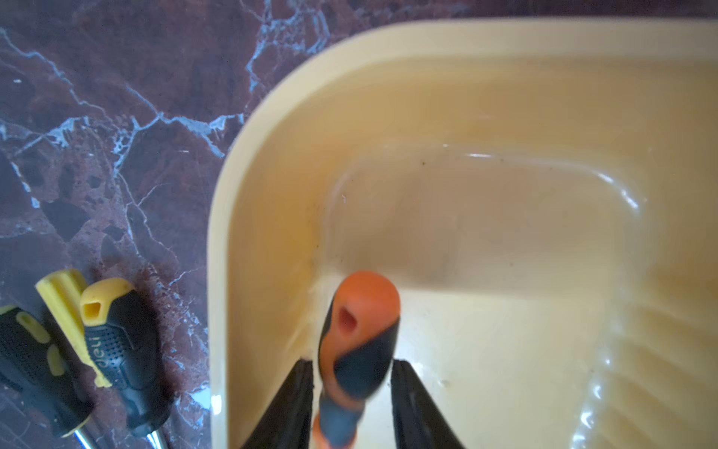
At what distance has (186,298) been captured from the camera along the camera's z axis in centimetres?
14.7

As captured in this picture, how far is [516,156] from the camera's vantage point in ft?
0.351

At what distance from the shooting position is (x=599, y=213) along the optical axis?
0.107 meters

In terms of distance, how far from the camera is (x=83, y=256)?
15.3cm

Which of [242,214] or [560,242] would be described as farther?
[560,242]

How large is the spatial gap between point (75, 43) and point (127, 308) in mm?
131

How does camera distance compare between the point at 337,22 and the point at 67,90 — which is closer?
the point at 337,22

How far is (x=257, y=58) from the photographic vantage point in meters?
0.117

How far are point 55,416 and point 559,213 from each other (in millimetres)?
305

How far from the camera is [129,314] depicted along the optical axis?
5.40 inches

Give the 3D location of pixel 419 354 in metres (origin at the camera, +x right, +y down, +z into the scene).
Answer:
(0.034, 0.061, 0.128)

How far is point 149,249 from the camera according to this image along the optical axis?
14.5cm

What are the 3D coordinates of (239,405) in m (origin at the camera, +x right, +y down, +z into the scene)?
(-0.034, 0.051, 0.077)

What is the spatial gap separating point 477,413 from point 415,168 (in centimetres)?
12.1

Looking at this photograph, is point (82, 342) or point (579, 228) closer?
point (579, 228)

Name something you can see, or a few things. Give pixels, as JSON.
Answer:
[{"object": "blurred orange-and-black screwdriver", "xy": [359, 330]}]

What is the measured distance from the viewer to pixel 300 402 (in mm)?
74

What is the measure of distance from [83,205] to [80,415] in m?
0.132
